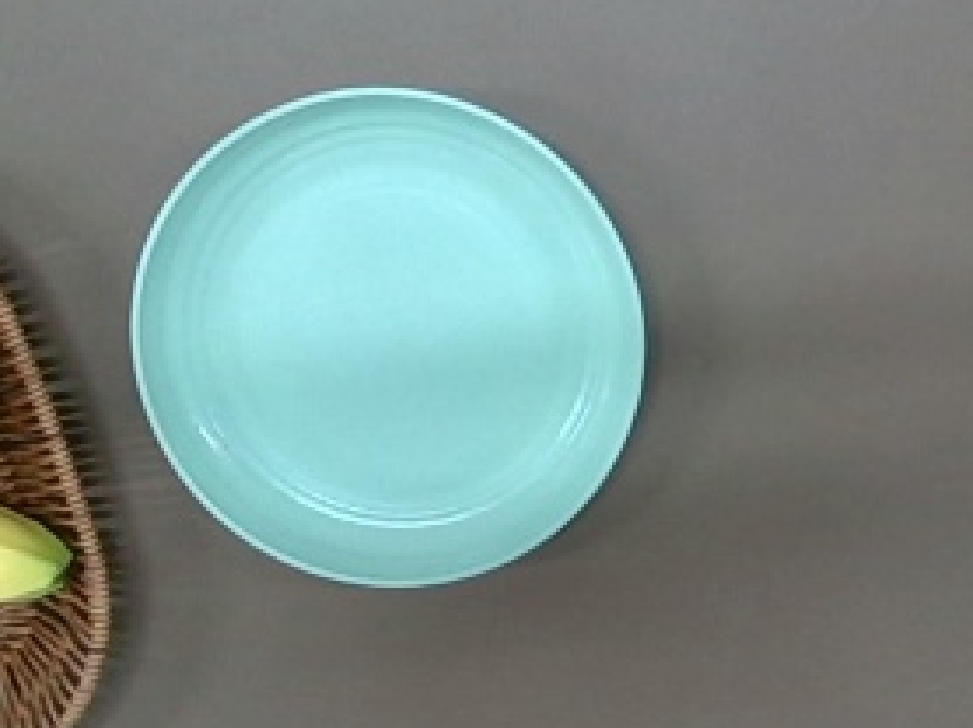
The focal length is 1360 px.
Query: i wonder if the round mint-green plate is wider than 3.8 inches
Format: JSON
Result: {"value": true}
Query: depth from camera for the round mint-green plate
I need it in inches. Format: JSON
Result: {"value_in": 21.4}
